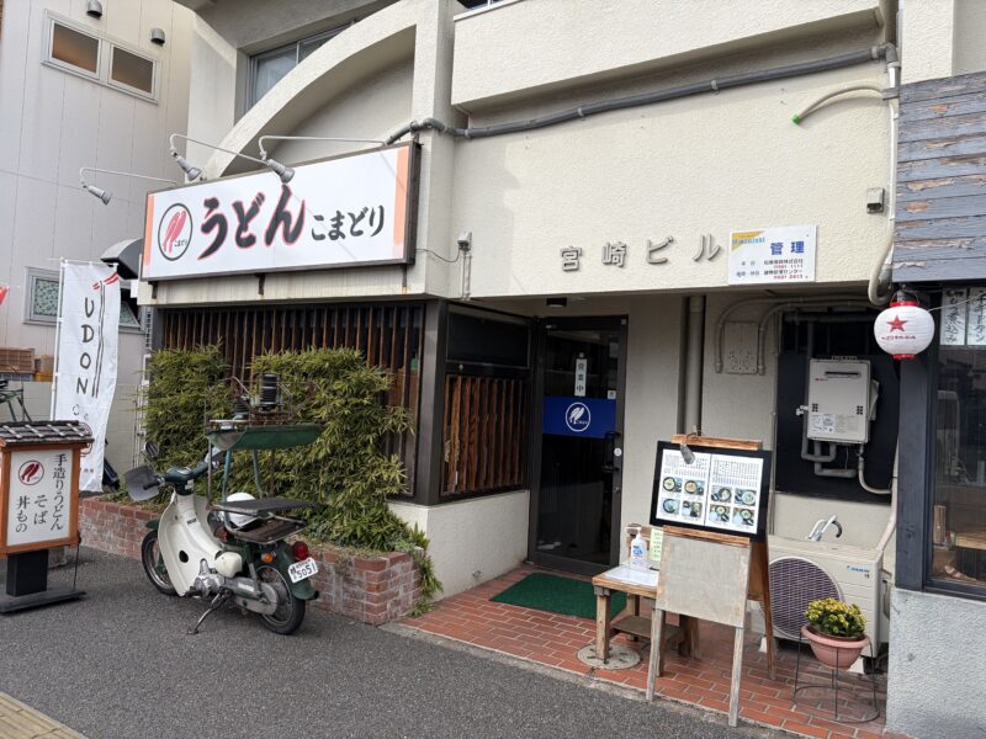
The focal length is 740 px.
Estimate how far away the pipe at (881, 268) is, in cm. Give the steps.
Edges: (887, 234), (883, 306)
Real span: about 35.6 cm
Apparent span = sqrt((887 - 883)^2 + (306 - 234)^2) = 72 px
Depth = focal length * real span / apparent span = 740 * 35.6 / 72 = 365.9 cm
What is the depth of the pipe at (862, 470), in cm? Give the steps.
Edges: (857, 454), (892, 493)
Real span: about 32.7 cm
Apparent span = sqrt((892 - 857)^2 + (493 - 454)^2) = 52 px
Depth = focal length * real span / apparent span = 740 * 32.7 / 52 = 465.3 cm
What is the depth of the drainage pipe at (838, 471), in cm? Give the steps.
Edges: (813, 468), (857, 474)
Real span: about 27.9 cm
Apparent span = sqrt((857 - 813)^2 + (474 - 468)^2) = 44 px
Depth = focal length * real span / apparent span = 740 * 27.9 / 44 = 469.2 cm
